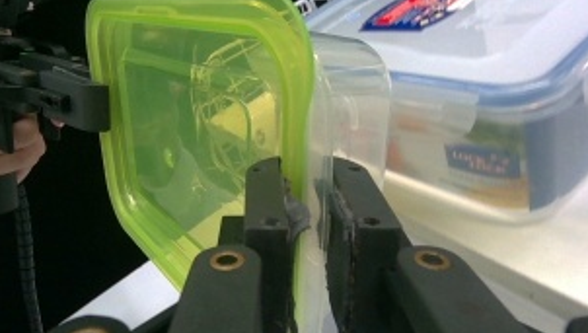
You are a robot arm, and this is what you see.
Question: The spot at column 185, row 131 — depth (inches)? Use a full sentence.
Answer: In this image, the depth of the spot at column 185, row 131 is roughly 7.2 inches.

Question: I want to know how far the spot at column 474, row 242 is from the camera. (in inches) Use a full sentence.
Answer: The camera's distance to the spot at column 474, row 242 comes out to 7.3 inches.

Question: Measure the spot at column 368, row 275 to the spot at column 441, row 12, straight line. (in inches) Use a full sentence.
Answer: The spot at column 368, row 275 and the spot at column 441, row 12 sit about 7.2 inches from each other.

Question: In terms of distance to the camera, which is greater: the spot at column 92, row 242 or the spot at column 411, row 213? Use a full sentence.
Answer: Of the spot at column 92, row 242 and the spot at column 411, row 213, the camera is farther from the spot at column 92, row 242.

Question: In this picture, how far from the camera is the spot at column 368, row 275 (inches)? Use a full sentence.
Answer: From where the picture was taken, the spot at column 368, row 275 is about 3.0 inches away.

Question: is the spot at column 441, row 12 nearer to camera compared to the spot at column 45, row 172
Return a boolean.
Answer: true

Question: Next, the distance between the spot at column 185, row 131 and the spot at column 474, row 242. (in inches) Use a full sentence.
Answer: A string stretched from the spot at column 185, row 131 to the spot at column 474, row 242 would measure 5.3 inches.

